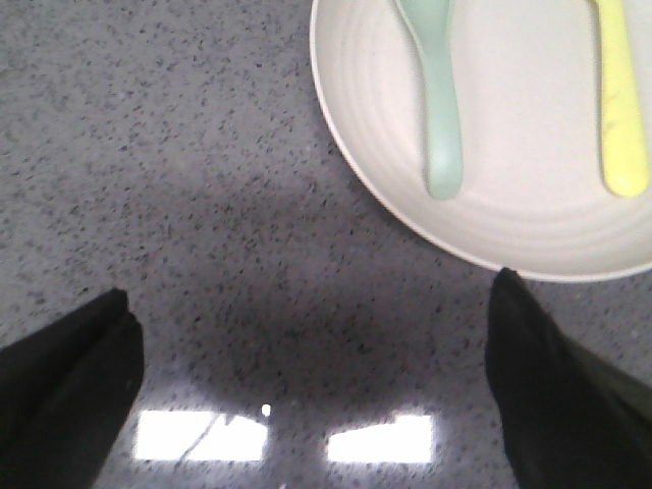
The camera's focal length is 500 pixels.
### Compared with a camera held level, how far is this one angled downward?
78°.

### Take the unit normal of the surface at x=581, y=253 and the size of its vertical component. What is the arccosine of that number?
49°.

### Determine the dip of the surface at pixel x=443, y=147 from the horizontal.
13°.

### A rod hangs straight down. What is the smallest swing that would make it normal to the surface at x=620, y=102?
8°.

